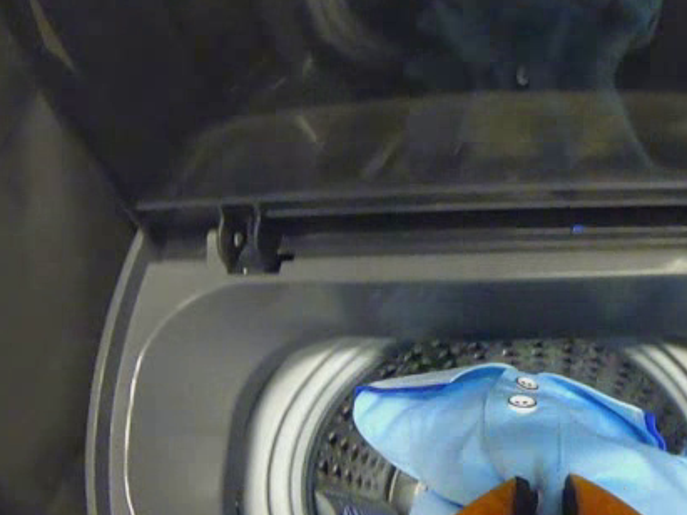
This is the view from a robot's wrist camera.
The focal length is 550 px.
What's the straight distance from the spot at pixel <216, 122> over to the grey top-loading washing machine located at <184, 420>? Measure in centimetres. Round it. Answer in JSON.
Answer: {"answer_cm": 17}
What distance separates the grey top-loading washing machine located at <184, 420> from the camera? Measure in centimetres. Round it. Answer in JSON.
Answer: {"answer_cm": 27}
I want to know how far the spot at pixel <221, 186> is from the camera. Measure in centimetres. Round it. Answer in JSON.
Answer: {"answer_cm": 27}
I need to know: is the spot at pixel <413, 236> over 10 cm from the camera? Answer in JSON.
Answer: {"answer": true}
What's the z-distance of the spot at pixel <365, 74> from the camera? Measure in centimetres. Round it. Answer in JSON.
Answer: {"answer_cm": 20}
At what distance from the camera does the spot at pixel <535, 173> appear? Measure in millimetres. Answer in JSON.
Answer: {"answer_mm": 229}
